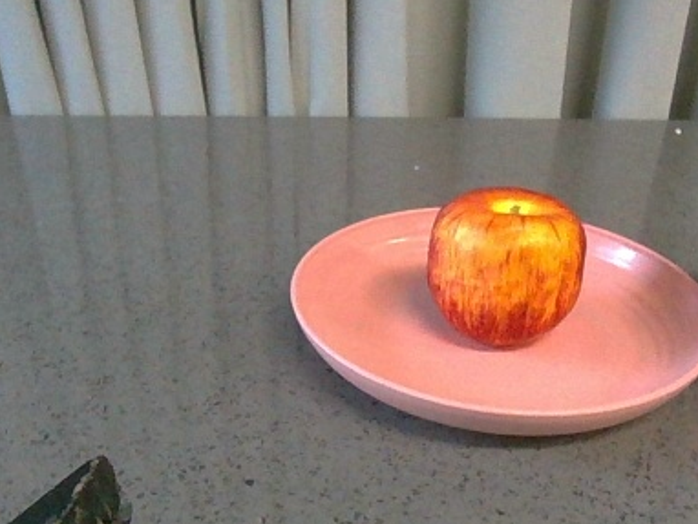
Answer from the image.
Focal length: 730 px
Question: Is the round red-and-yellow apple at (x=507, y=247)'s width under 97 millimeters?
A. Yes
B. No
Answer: A

